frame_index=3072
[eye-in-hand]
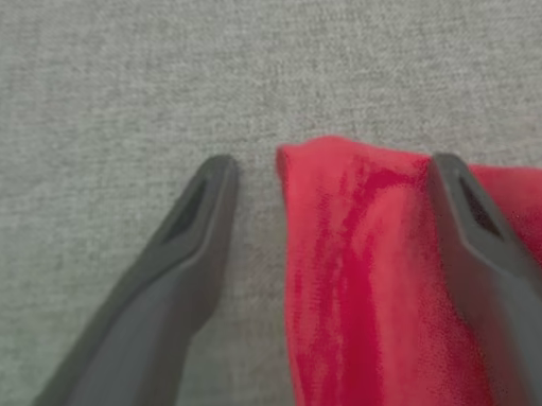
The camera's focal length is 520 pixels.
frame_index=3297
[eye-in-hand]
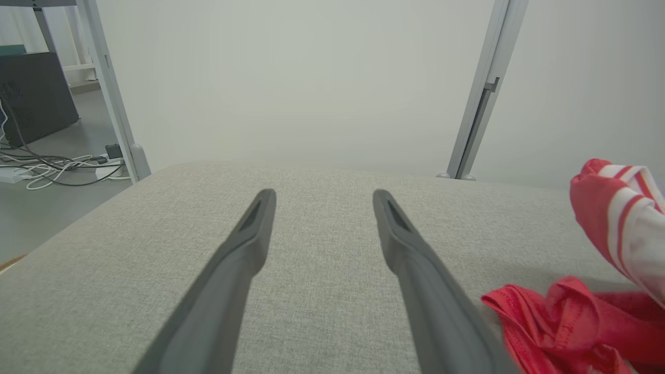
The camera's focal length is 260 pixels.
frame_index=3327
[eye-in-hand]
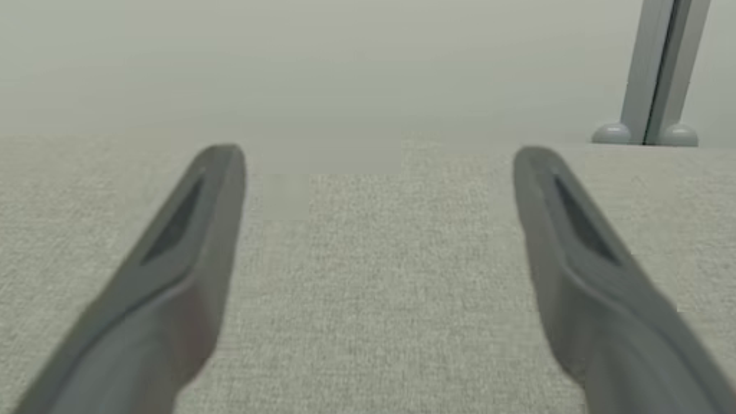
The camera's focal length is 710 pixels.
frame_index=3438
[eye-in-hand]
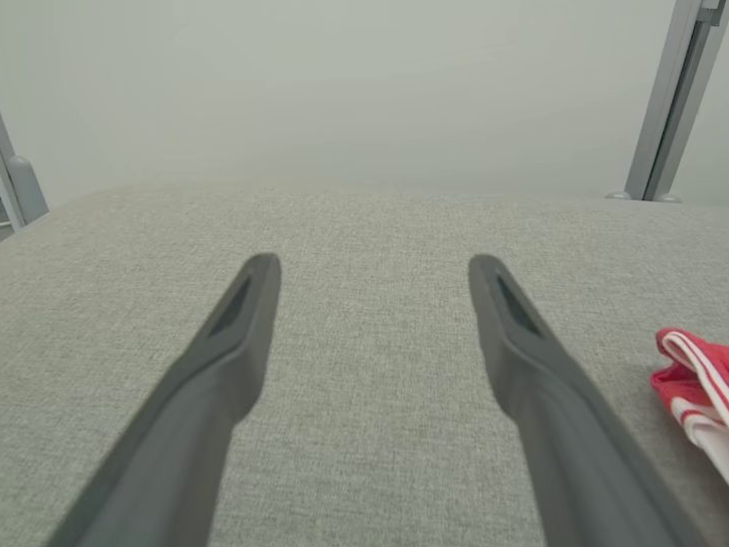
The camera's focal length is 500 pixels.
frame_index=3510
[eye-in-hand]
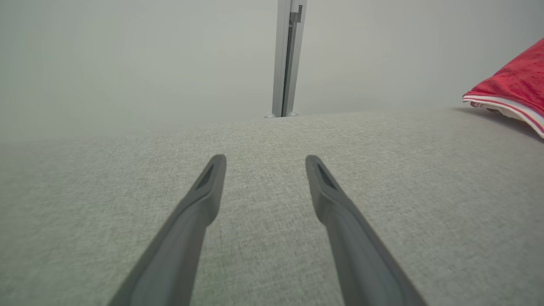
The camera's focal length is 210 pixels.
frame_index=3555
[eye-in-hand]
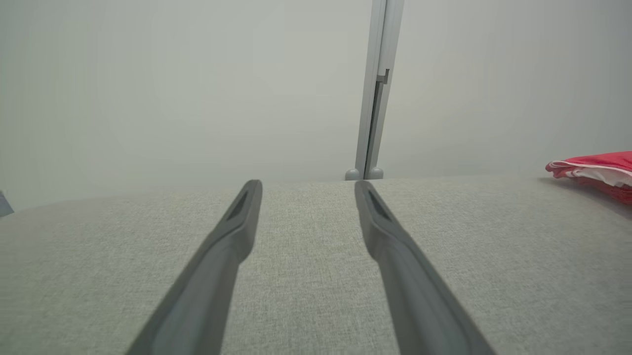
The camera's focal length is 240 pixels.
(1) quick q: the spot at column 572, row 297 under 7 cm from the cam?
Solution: No
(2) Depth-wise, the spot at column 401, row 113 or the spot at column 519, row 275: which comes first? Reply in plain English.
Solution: Checking the spot at column 401, row 113 against the spot at column 519, row 275, the one with less depth is the spot at column 519, row 275.
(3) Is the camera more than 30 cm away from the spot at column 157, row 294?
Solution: No
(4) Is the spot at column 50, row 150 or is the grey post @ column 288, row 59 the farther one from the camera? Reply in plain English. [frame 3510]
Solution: Ranking the spot at column 50, row 150 and the grey post @ column 288, row 59 by depth, the farther comes out as the grey post @ column 288, row 59.
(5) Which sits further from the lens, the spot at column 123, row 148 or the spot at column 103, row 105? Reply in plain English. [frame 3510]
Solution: When the spot at column 103, row 105 and the spot at column 123, row 148 are compared by camera distance, the farther is the spot at column 103, row 105.
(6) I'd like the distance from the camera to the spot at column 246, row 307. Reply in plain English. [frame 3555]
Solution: Measured from the camera, the spot at column 246, row 307 is 18.1 cm away.
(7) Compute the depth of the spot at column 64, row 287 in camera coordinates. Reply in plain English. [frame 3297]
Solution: The spot at column 64, row 287 is at a depth of 21.4 cm.
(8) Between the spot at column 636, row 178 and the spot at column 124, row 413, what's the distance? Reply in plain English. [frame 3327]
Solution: Measured point to point, the spot at column 636, row 178 and the spot at column 124, row 413 are 36.9 cm apart.
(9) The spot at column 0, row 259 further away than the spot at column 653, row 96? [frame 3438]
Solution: No
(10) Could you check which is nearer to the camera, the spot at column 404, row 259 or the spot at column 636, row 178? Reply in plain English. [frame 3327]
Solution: Comparing the spot at column 404, row 259 with the spot at column 636, row 178, the nearer to the camera is the spot at column 404, row 259.
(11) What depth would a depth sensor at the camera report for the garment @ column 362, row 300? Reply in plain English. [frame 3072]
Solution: The scene depth at the garment @ column 362, row 300 is 9.2 cm.
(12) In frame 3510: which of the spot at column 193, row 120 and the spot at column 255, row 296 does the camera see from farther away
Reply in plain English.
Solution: Between the spot at column 193, row 120 and the spot at column 255, row 296, the object deeper in the scene is the spot at column 193, row 120.
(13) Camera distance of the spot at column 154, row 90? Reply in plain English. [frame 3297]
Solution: The spot at column 154, row 90 has a depth from the camera of 73.7 cm.
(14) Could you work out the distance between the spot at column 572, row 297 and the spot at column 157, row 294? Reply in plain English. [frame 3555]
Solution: The Euclidean distance from the spot at column 572, row 297 to the spot at column 157, row 294 measures 33.6 cm.
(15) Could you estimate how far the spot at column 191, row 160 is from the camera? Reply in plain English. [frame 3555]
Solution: The depth of the spot at column 191, row 160 is 62.2 cm.
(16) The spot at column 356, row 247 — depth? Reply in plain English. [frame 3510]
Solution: Measured from the camera, the spot at column 356, row 247 is 6.1 cm away.
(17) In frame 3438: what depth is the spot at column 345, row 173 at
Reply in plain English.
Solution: Measured from the camera, the spot at column 345, row 173 is 75.6 cm away.
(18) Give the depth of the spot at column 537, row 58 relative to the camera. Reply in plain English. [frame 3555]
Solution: The image puts the spot at column 537, row 58 at a depth of 59.0 cm.
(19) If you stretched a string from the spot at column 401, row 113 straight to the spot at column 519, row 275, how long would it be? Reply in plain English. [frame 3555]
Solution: In the real scene, the spot at column 401, row 113 and the spot at column 519, row 275 are separated by 48.8 cm, point to point.
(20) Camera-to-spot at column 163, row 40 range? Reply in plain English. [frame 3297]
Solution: The z-distance from the camera to the spot at column 163, row 40 is 66.2 cm.
